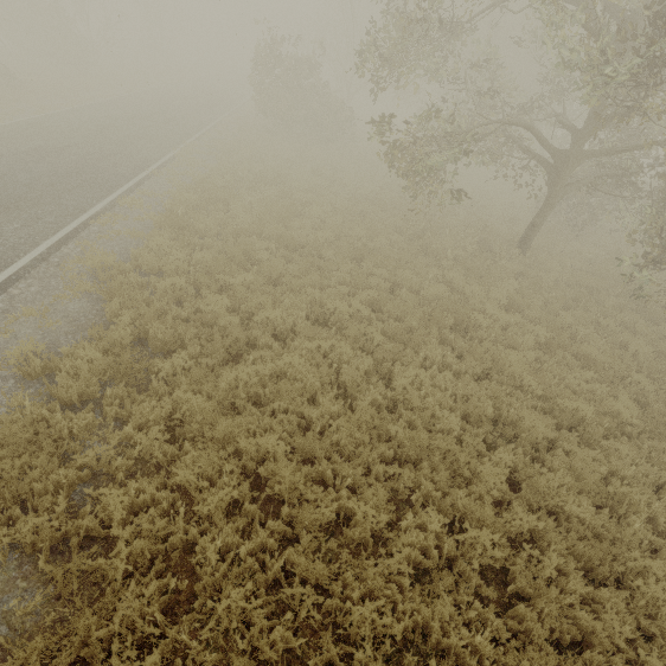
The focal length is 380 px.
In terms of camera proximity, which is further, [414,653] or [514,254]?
[514,254]

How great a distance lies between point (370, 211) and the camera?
1587 centimetres

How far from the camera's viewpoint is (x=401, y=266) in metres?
11.9

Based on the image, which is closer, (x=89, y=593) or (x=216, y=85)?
(x=89, y=593)

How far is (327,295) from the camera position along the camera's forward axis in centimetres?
955

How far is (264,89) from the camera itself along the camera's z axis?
21848 mm

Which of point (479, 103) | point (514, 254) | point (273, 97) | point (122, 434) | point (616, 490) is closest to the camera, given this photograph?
point (122, 434)

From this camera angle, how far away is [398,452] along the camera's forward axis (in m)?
6.39

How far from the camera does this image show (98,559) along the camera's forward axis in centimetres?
413

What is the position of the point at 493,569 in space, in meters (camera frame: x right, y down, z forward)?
(2.22, 3.25, 5.29)

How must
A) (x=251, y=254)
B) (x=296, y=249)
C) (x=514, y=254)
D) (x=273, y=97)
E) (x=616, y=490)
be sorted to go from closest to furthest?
(x=616, y=490) < (x=251, y=254) < (x=296, y=249) < (x=514, y=254) < (x=273, y=97)

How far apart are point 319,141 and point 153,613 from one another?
26034 mm

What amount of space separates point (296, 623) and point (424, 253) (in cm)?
1159

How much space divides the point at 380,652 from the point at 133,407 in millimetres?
4634

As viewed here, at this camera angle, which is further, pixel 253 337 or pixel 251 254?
pixel 251 254

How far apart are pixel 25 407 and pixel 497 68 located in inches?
669

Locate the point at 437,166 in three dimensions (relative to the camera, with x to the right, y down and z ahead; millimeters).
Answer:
(3061, -4881, 10938)

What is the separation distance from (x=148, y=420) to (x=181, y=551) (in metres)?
2.02

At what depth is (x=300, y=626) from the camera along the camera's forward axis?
14.6 ft

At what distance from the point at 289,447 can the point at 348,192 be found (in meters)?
14.0

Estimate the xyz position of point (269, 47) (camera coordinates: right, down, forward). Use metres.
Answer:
(-3.50, -15.74, 20.57)

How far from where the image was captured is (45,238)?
9.56 m
